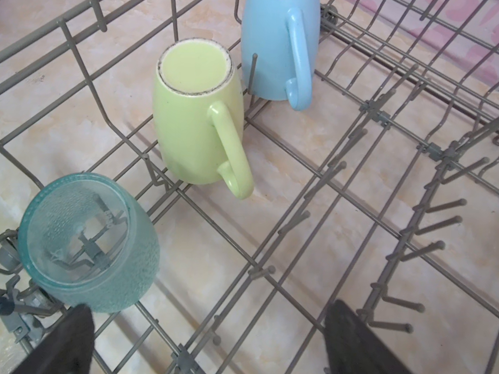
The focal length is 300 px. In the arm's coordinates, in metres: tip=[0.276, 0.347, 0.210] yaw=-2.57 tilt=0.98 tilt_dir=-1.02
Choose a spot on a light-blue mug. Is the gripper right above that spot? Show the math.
Light-blue mug: at (281, 1)
Going straight down, the gripper lands at: (199, 327)
Error right in the picture ≈ 0.069 m
Error up in the picture ≈ 0.226 m
Picture right, in the arm's axes = (cos(yaw), sin(yaw)) = (cos(-2.57), sin(-2.57)) = (-0.841, -0.541)
Picture up, in the arm's axes = (-sin(yaw), cos(yaw)) = (0.541, -0.841)
Move = error right × picture right + error up × picture up = 0.069 × (-0.841, -0.541) + 0.226 × (0.541, -0.841) = (0.064, -0.227) m
New position = tip + move = (0.276, 0.347) + (0.064, -0.227) = (0.340, 0.120) m
Distance to move = √(0.064² + (-0.227)²) = 0.236 m
Lined up (within 0.02 m)? 0.236 ≥ 0.02, so no
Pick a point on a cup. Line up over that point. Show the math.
Cup: at (198, 106)
Going straight down, the gripper lands at: (199, 327)
Error right in the picture ≈ -0.002 m
Error up in the picture ≈ 0.126 m
Picture right, in the arm's axes = (cos(yaw), sin(yaw)) = (cos(-2.57), sin(-2.57)) = (-0.841, -0.541)
Picture up, in the arm's axes = (-sin(yaw), cos(yaw)) = (0.541, -0.841)
Move = error right × picture right + error up × picture up = -0.002 × (-0.841, -0.541) + 0.126 × (0.541, -0.841) = (0.070, -0.105) m
New position = tip + move = (0.276, 0.347) + (0.070, -0.105) = (0.346, 0.242) m
Distance to move = √(0.070² + (-0.105)²) = 0.126 m
Lined up before the move (within 0.02 m)? 0.126 ≥ 0.02, so no
